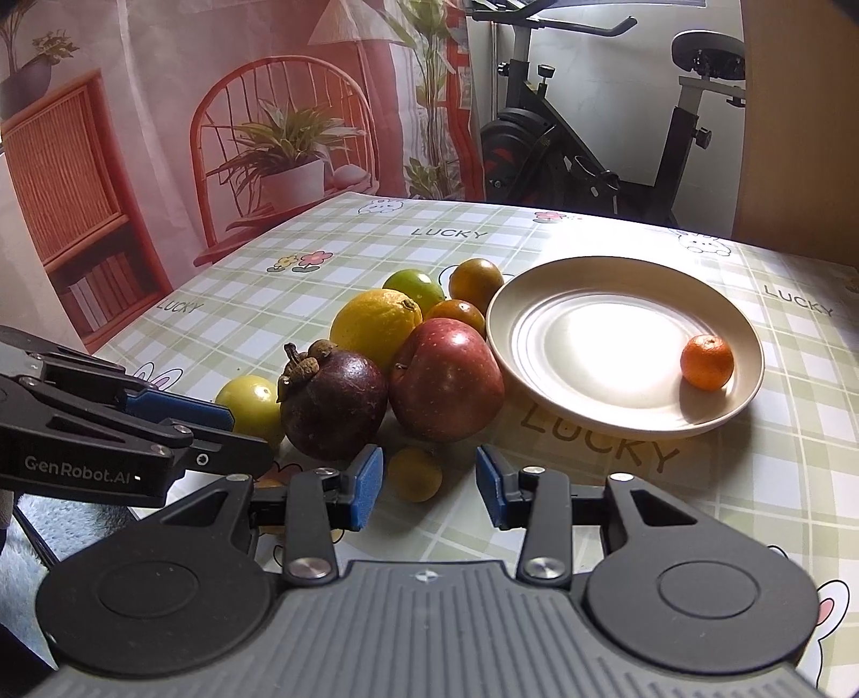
Would the small yellow fruit @ [415, 475] make it through a 0.06 m-wide passage?
Answer: Yes.
between the cream plate @ [591, 344] and the printed curtain @ [215, 135] which is further from camera
Answer: I'd go with the printed curtain.
Range to the small yellow fruit @ [415, 475]?
Answer: Maybe 0.19 m.
